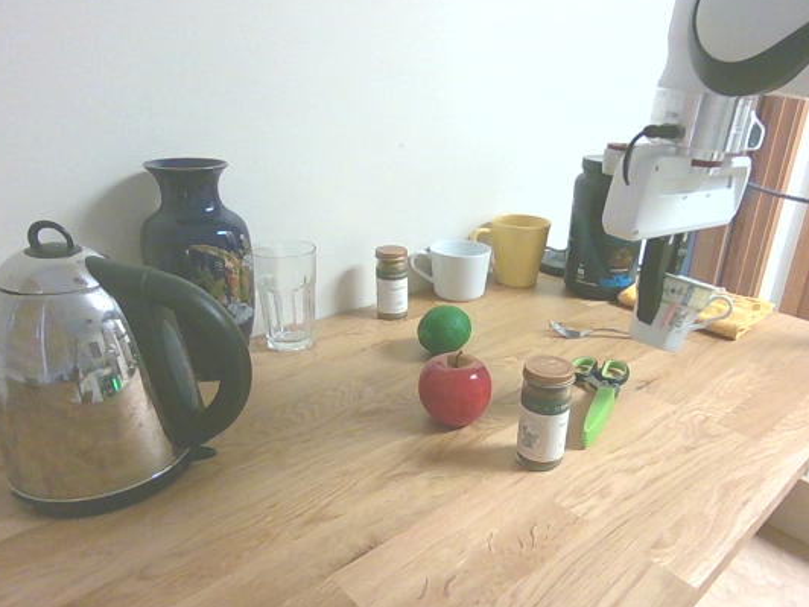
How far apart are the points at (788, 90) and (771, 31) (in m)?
0.07
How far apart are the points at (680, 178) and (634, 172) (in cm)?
6.3
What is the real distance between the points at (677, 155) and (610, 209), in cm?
7.4
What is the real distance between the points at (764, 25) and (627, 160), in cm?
14.5
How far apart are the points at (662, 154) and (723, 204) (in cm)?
14.4
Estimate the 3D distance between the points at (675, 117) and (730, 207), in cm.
14.8
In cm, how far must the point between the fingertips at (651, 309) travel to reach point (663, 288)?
3.1
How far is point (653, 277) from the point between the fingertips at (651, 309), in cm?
4.2
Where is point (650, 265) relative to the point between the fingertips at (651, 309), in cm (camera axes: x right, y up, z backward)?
-1.1, 4.3, 3.0
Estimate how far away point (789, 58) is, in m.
0.39
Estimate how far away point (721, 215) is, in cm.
62.1
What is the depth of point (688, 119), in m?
0.52
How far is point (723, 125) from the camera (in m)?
0.52
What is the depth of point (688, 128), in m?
0.53
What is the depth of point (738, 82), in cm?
41.4
